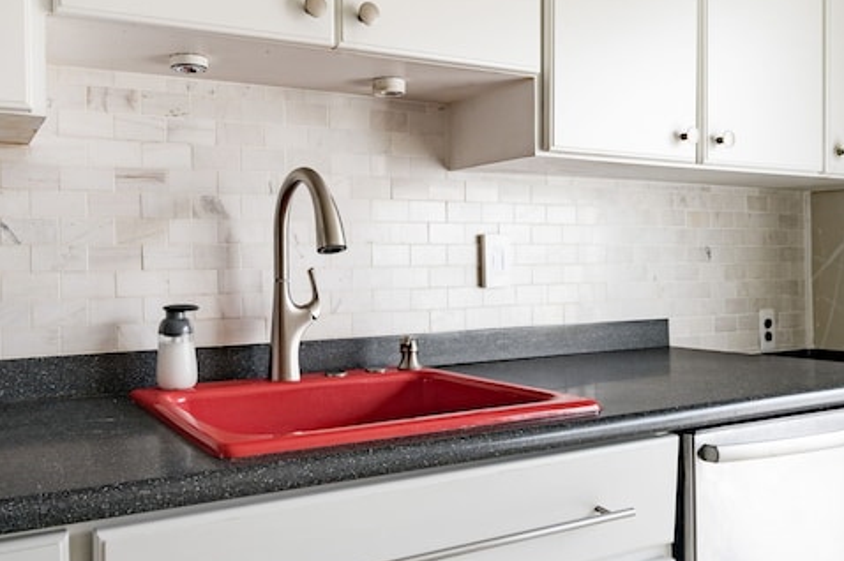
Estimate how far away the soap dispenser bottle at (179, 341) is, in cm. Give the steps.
Endpoints: (177, 303), (176, 390)
Physical size ≈ 16.1 cm
Size in pixels = √((177 - 176)² + (390 - 303)²) = 87 px
Focal length ≈ 750 px
Distance = focal length × physical size / size in pixels = 750 × 16.1 / 87 = 138.8 cm
